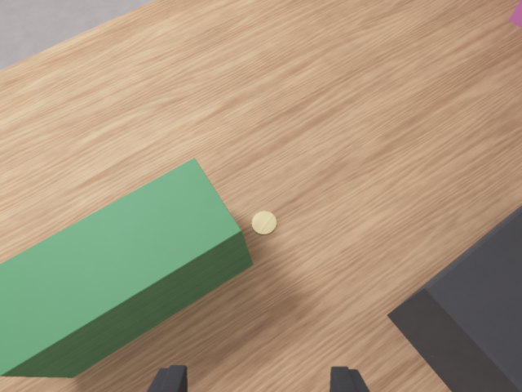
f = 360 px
Input: dist the block at column 116, row 275 to the spot at column 485, row 61? Tell me briefly.
Output: 345mm
Input: How far is the spot at column 108, row 369 to the coin at column 263, row 222? Tell me briefly.
Output: The distance is about 139mm.
Input: Compare the depth of the coin at column 263, row 222 and the spot at column 241, row 54. Which is farther? Tell me briefly.
Output: My answer is the spot at column 241, row 54.
Input: Need depth of the block at column 116, row 275 from the camera. Tell me briefly.
Output: Its depth is about 192mm.
